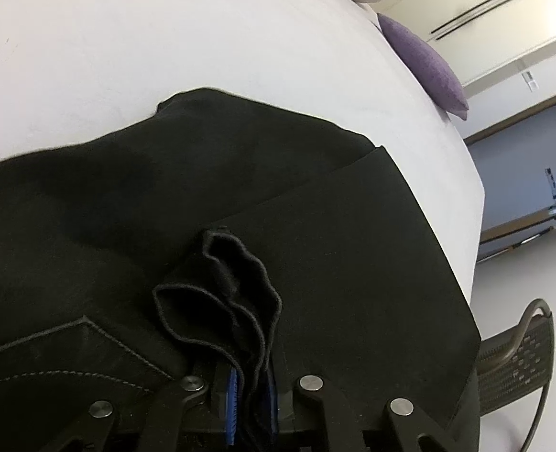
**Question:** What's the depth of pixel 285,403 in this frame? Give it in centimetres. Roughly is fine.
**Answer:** 8 centimetres or so.

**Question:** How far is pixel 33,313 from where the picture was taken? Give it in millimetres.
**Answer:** The depth is 77 millimetres.

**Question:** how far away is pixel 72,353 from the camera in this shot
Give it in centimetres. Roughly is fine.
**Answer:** Its depth is about 8 centimetres.

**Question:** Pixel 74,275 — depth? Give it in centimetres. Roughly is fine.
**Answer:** The camera is 10 centimetres from pixel 74,275.

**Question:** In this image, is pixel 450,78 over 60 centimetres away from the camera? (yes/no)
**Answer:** Yes.

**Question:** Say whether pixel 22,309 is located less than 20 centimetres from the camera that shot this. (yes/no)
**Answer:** Yes.

